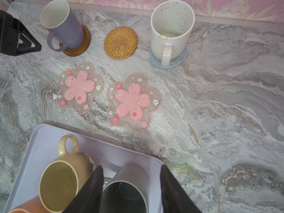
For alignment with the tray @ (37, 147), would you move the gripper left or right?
left
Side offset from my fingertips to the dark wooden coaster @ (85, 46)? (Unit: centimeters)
left by 14.2
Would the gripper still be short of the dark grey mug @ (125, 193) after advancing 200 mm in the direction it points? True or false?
False
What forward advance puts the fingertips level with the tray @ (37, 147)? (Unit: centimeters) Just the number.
19.5
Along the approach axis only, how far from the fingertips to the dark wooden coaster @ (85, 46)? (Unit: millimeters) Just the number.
364
